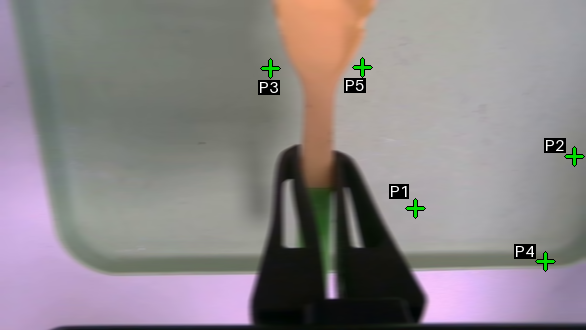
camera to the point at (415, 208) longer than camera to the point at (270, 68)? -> Yes
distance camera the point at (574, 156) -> 20.9 cm
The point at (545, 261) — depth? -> 23.2 cm
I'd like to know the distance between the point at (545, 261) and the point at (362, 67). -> 21.5 cm
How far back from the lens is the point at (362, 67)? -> 18.1 cm
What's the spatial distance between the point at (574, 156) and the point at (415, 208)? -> 12.1 cm
